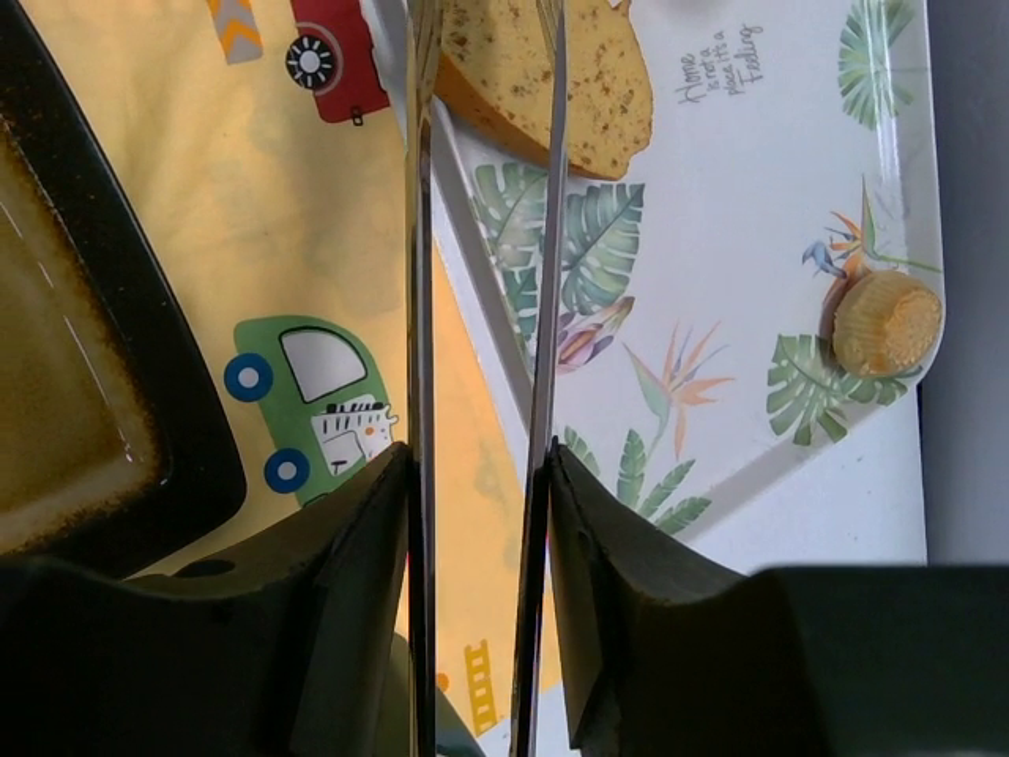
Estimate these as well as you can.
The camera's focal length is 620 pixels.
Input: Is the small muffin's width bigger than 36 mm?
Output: yes
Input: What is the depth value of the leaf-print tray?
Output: approximately 337 mm
